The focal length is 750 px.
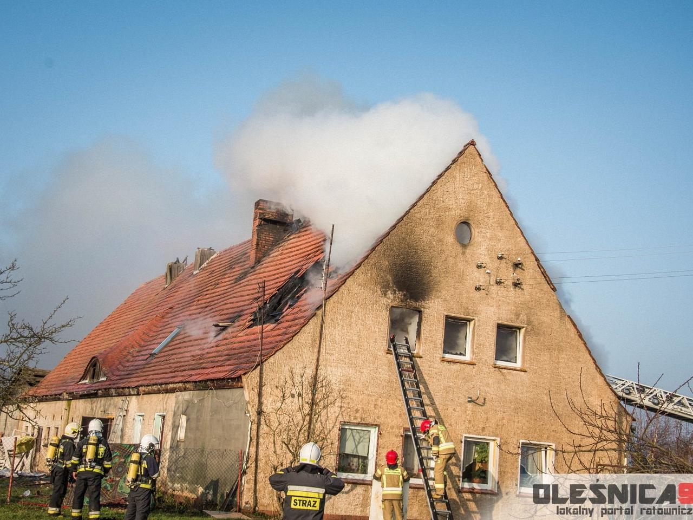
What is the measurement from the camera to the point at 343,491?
552 inches

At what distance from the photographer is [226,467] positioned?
1420 centimetres

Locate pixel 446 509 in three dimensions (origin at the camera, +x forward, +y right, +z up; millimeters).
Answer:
(14242, 1912, -4746)

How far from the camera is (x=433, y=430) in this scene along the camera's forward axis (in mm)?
13805

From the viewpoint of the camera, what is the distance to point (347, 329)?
1489cm

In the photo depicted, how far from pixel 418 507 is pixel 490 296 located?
4775 millimetres

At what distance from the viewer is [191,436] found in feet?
52.0

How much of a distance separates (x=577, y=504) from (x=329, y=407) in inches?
227

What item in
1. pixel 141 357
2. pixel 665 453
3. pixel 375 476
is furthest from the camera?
pixel 141 357

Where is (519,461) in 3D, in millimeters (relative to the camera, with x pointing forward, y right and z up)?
(15906, 3678, -4276)

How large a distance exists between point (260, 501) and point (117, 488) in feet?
10.9

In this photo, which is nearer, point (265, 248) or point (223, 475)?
point (223, 475)

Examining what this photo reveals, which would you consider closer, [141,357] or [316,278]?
[316,278]

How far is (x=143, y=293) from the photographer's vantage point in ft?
99.5

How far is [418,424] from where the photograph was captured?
586 inches

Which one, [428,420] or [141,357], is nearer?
[428,420]

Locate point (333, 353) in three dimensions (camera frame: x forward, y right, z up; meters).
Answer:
(14.66, -0.25, -1.84)

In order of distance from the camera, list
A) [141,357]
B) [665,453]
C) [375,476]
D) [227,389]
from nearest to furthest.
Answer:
[665,453] < [375,476] < [227,389] < [141,357]

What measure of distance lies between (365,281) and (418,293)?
4.15 feet

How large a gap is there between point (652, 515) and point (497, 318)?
694cm

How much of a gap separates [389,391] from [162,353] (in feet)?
23.4

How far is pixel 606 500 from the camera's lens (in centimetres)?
1159

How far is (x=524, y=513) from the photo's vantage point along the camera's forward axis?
15.8 meters
